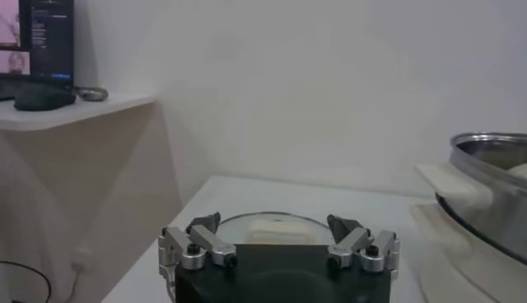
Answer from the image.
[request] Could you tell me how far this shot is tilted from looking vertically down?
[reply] 70 deg
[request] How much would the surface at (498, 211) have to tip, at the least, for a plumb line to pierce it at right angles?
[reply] 87 deg
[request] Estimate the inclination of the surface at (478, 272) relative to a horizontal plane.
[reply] 82 deg
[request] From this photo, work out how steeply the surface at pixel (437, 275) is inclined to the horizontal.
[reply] 89 deg
